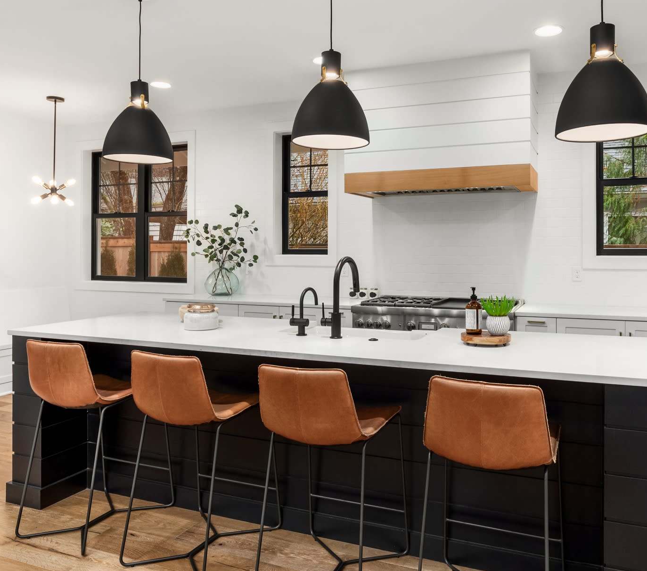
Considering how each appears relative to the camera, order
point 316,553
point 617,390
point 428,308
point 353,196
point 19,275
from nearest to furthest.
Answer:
point 617,390 < point 316,553 < point 428,308 < point 353,196 < point 19,275

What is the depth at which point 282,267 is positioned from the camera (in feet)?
18.2

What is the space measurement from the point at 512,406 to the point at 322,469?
117 centimetres

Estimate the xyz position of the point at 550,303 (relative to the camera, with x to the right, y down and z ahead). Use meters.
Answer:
(1.76, 0.14, 4.50)

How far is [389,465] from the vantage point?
2625 millimetres

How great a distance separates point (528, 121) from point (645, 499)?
272cm

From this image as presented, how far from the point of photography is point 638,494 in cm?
196

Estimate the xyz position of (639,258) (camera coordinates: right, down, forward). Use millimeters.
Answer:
(2349, -198, 4277)

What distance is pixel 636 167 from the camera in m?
4.36

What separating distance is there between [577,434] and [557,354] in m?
0.32

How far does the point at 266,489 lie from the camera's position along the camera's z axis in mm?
2402

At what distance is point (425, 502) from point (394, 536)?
2.02 ft

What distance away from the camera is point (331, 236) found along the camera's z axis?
5257 mm

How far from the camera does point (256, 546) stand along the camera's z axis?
2746 mm

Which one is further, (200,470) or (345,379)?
(200,470)

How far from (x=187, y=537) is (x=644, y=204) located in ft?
12.7

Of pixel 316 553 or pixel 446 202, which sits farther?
pixel 446 202

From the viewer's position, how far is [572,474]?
231 cm

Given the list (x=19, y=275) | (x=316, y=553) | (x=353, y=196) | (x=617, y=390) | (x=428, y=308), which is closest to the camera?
(x=617, y=390)

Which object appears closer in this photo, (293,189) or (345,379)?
(345,379)

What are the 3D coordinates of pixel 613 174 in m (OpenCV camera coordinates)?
(2.24, -0.86, 4.41)

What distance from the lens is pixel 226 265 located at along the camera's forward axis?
5.66m

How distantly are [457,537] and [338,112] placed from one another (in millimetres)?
1915
